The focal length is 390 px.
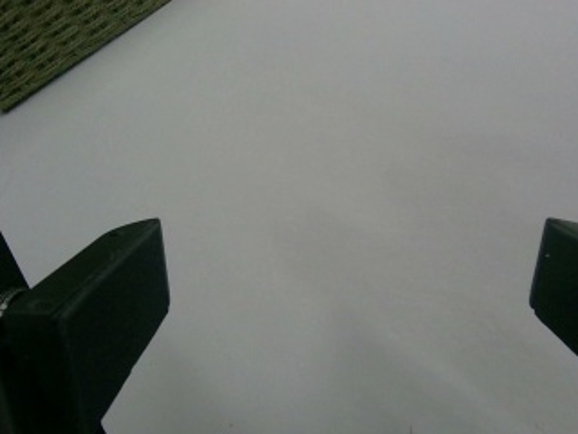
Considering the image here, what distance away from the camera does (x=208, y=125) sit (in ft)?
0.945

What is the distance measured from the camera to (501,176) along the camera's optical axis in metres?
0.204

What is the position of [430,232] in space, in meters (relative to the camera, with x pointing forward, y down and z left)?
(0.199, 0.008, -0.074)

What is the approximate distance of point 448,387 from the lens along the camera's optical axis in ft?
0.531

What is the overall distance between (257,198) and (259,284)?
5.7cm

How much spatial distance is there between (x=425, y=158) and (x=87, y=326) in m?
0.201

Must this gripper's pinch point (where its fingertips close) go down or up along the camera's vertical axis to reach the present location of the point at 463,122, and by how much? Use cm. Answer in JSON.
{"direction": "up", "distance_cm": 6.3}

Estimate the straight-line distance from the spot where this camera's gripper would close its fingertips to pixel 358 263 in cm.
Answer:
9.5

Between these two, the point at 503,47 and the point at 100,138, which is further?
the point at 100,138

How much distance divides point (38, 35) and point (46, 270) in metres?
0.220

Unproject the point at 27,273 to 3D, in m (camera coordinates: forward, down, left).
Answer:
(0.260, 0.036, 0.166)

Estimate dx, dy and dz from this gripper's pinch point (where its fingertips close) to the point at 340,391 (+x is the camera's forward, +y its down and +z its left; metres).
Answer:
(0.062, 0.071, -0.008)

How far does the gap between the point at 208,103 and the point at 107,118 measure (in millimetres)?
89

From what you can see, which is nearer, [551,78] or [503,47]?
[551,78]

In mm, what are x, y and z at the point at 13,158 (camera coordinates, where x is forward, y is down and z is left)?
(328, -47, 222)

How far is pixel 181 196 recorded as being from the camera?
0.851ft

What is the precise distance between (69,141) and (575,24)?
374 millimetres

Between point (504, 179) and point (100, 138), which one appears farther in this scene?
point (100, 138)

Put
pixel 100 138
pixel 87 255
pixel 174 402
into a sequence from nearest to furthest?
pixel 87 255 → pixel 174 402 → pixel 100 138

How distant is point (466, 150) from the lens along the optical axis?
21.7cm

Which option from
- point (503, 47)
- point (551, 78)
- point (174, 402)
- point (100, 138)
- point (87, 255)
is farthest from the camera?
point (100, 138)

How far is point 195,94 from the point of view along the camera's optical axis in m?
0.310

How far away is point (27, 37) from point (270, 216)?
11.13 inches

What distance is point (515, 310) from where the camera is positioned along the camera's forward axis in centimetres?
16.9

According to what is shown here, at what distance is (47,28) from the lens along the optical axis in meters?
0.350

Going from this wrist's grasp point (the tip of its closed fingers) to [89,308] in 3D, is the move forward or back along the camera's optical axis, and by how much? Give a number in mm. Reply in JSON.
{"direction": "back", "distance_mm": 46}

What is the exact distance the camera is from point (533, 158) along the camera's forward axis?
0.668ft
